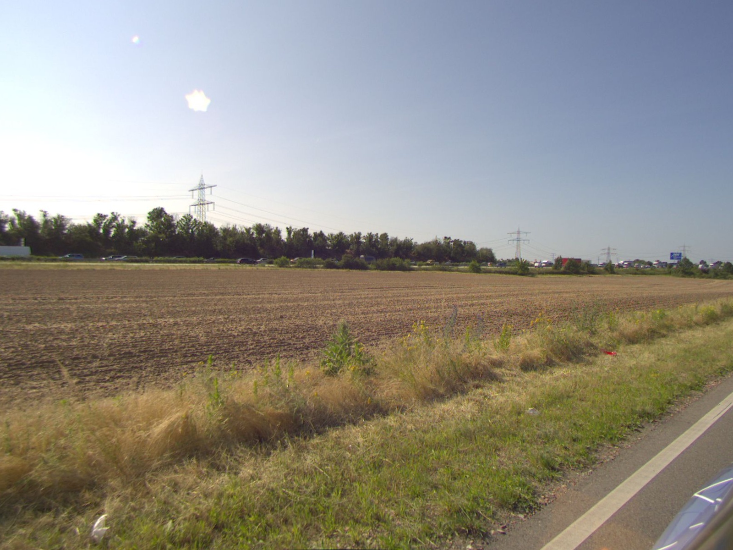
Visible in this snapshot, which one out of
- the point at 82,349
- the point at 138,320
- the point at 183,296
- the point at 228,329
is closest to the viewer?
the point at 82,349

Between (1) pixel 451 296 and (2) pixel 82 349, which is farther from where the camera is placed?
(1) pixel 451 296

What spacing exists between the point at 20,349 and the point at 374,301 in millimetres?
14916

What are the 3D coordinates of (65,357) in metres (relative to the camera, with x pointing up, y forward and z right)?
(-1.44, 8.00, -5.47)

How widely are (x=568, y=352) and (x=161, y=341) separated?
8244mm

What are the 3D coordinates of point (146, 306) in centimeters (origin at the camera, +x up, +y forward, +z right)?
(-118, 1715, -849)

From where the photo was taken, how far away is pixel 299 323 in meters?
13.0

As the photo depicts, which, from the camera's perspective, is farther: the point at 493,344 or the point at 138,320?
the point at 138,320

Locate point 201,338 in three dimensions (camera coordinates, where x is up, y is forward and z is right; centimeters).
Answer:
(-141, 1035, -382)

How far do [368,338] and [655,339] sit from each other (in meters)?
6.48

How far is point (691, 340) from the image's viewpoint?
10227mm

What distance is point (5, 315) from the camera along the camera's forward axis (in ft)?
42.1

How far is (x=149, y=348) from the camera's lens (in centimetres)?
897

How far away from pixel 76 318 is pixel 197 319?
11.4 feet

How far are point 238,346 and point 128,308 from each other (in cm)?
898

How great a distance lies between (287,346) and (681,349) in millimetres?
7822

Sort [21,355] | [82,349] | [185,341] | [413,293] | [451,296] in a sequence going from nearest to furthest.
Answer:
[21,355]
[82,349]
[185,341]
[451,296]
[413,293]

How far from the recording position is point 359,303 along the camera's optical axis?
20893mm

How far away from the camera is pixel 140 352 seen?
878cm

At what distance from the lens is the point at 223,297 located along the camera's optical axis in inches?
893

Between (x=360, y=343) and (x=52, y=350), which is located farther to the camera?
(x=360, y=343)

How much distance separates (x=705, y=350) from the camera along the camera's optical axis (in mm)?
9219

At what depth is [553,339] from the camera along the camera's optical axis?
27.5 ft
